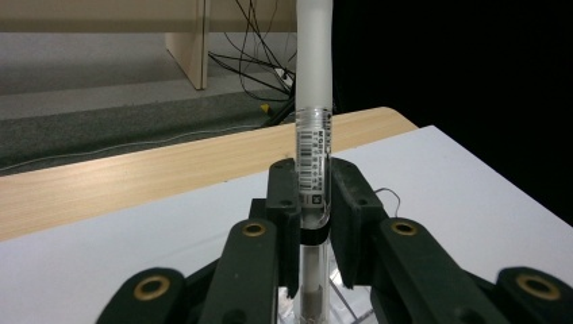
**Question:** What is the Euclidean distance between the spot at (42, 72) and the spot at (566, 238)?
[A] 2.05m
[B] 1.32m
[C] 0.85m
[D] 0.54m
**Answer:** [A] 2.05m

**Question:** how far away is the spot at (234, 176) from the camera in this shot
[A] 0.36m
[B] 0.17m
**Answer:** [A] 0.36m

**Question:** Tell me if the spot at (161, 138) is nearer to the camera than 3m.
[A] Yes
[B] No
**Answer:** [A] Yes

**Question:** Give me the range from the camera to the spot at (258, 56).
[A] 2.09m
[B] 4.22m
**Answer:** [A] 2.09m

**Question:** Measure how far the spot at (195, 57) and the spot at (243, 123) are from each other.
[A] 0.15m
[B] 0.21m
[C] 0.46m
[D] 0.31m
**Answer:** [C] 0.46m

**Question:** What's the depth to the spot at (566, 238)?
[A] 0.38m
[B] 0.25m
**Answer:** [A] 0.38m

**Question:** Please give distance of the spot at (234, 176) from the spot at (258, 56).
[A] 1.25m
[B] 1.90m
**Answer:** [B] 1.90m

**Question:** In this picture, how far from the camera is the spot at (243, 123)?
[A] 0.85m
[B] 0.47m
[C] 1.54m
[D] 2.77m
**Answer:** [C] 1.54m

